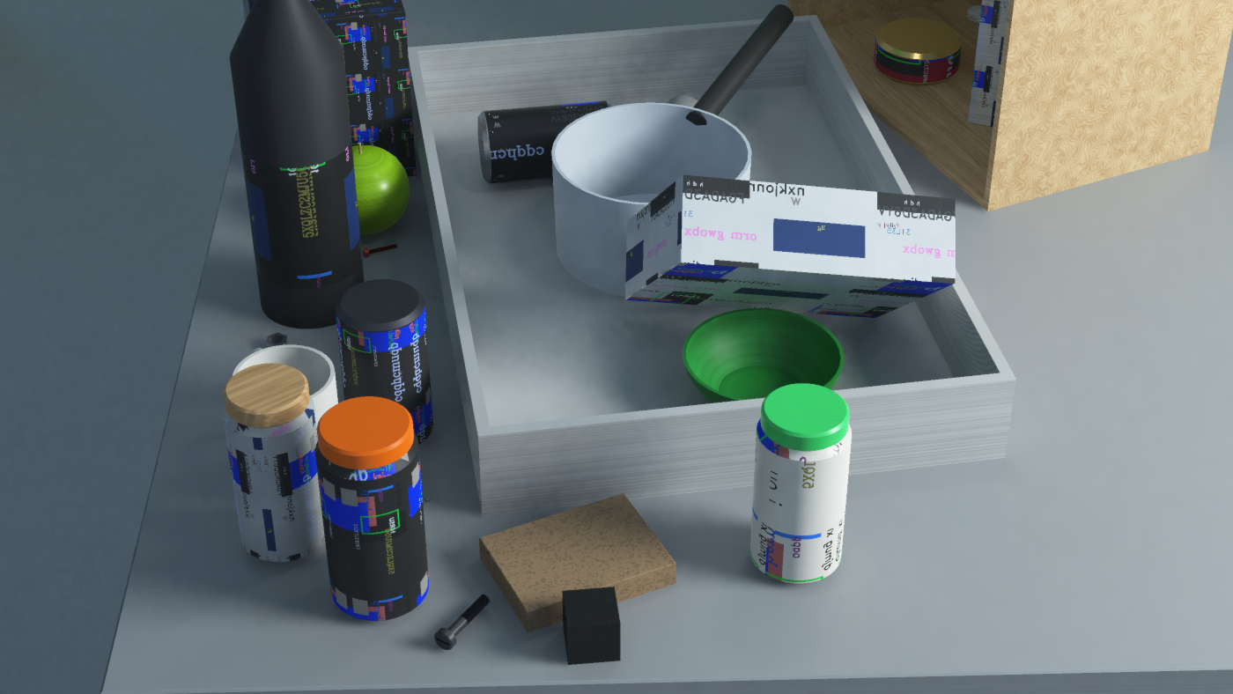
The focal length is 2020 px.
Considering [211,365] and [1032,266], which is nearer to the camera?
[211,365]

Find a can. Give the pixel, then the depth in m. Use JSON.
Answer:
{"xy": [387, 347], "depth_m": 1.479}

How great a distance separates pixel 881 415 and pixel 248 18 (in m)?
0.57

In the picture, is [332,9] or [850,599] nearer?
[850,599]

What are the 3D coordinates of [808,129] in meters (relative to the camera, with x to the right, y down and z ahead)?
(0.184, -0.209, 1.936)

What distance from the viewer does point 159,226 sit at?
10.798ft

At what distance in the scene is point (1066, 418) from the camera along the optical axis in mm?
1577

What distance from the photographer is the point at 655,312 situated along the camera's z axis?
1.69 m

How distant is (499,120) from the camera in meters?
1.82

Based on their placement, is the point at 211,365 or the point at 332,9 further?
the point at 332,9

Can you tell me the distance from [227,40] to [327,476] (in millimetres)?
2641

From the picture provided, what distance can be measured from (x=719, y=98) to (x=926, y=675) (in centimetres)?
62.9

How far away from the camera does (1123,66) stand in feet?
5.90

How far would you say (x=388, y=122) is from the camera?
1.83 metres

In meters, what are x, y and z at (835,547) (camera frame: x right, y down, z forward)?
(0.153, 0.140, 1.412)

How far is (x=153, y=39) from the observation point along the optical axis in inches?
150.49

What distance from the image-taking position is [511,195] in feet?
6.03

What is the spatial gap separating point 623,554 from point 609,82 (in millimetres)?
680
